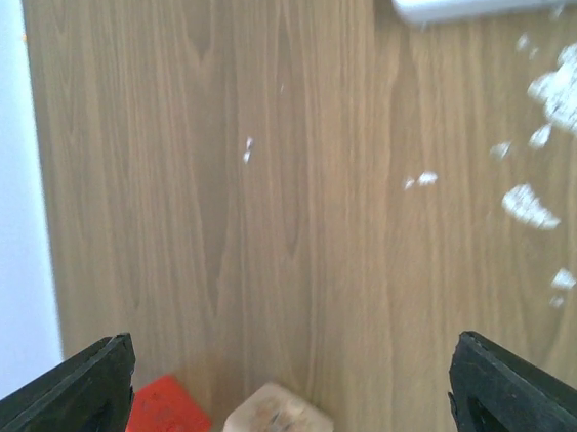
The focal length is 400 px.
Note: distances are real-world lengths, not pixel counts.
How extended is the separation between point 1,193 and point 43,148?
0.062 metres

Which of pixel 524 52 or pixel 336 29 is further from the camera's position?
pixel 336 29

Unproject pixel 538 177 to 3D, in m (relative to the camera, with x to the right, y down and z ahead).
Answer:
(0.125, -0.019, 0.200)

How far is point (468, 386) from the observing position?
0.287 ft

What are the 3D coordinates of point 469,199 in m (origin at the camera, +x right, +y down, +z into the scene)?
(0.098, -0.009, 0.217)

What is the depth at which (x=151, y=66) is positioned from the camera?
322 mm

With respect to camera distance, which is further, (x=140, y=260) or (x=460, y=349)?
(x=140, y=260)

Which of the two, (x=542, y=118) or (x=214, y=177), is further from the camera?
(x=214, y=177)

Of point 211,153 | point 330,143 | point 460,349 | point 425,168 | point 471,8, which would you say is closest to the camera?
point 460,349

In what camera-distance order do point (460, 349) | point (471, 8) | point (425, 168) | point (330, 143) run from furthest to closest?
point (330, 143) > point (425, 168) > point (471, 8) > point (460, 349)

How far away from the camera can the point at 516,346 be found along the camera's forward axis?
0.697 ft

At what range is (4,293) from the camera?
0.403 meters

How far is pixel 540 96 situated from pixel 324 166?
12.1 cm

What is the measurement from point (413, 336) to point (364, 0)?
7.88 inches

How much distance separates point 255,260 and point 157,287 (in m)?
0.107

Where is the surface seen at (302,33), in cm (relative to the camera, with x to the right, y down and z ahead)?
(0.9, -11.6, 25.5)

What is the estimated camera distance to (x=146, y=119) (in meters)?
0.330

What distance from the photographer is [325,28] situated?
24.7 cm

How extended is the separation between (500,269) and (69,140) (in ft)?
1.249

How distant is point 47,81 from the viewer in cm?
39.1

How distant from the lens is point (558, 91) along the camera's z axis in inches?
7.57

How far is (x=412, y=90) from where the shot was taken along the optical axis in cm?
22.6

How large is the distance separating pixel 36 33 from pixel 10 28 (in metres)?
0.053
